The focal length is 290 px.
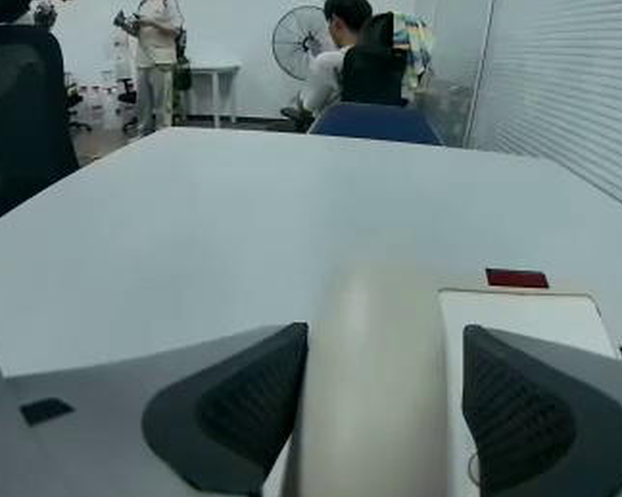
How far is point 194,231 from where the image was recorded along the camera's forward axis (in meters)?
0.311

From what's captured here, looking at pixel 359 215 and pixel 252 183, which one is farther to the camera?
pixel 252 183

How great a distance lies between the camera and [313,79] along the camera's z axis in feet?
3.712

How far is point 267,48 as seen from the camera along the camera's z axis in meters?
2.948

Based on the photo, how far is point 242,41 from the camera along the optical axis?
295.0 cm

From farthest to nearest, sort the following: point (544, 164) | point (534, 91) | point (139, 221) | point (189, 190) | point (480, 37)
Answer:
point (480, 37)
point (534, 91)
point (544, 164)
point (189, 190)
point (139, 221)

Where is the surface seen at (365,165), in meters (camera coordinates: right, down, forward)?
(0.088, -0.136, 0.460)

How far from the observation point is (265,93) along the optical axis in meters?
3.260

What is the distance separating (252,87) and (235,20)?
0.837 meters

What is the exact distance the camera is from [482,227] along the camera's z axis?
1.002ft

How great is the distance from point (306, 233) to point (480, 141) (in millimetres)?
1079

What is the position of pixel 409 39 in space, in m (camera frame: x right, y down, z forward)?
(0.346, -0.801, 0.881)

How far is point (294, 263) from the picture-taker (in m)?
0.269

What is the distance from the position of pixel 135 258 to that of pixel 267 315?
0.492 feet

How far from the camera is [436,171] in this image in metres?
0.441

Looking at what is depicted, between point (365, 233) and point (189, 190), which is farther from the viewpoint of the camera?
point (189, 190)

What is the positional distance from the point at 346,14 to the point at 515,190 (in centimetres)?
106.0

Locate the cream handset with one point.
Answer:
(365, 476)
